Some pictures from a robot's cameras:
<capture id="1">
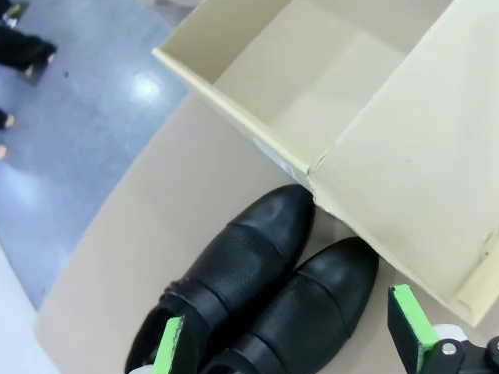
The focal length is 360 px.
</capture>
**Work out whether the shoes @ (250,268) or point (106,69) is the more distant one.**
Point (106,69) is further.

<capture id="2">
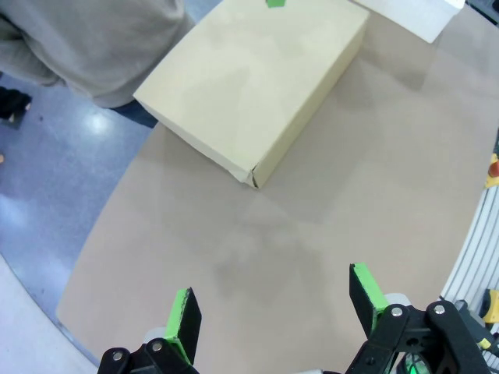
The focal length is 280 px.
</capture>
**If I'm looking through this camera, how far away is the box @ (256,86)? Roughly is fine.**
About 36 centimetres from the camera.

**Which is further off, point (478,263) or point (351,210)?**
Point (478,263) is the farther one.

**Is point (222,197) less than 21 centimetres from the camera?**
No.

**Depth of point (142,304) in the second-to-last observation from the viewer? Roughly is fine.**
Close to 43 centimetres.

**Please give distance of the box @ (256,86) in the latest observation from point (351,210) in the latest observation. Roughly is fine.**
Somewhere around 25 centimetres.

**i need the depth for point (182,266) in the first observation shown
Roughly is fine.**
42 centimetres, roughly.

